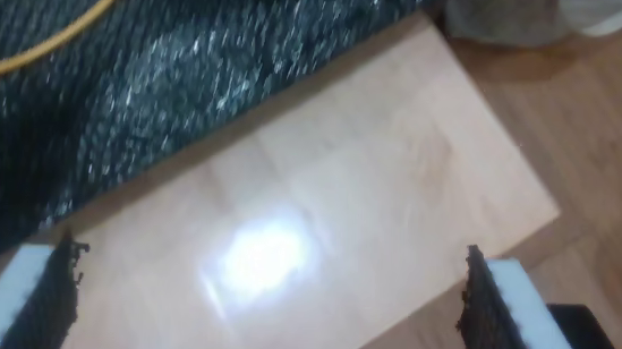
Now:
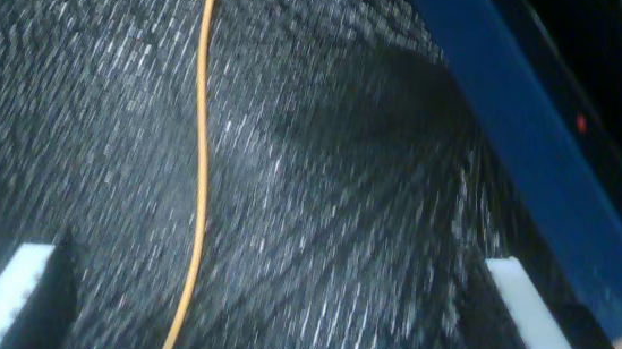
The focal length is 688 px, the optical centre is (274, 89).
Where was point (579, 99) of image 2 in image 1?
out of view
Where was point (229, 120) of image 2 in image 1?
out of view
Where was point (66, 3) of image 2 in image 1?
out of view
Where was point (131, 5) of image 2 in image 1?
out of view
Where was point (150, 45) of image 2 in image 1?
out of view
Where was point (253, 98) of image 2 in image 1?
out of view
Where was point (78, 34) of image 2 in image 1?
out of view
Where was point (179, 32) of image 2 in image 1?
out of view
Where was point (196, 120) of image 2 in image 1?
out of view
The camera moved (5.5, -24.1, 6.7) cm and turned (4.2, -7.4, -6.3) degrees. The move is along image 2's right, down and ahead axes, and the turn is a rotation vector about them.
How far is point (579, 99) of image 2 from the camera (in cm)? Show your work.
Match in image 1: out of view, so can't triangulate
Depth by eye ≈ 51.7 cm
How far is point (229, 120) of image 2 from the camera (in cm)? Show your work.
Match in image 1: out of view, so can't triangulate
Depth by eye ≈ 51.1 cm
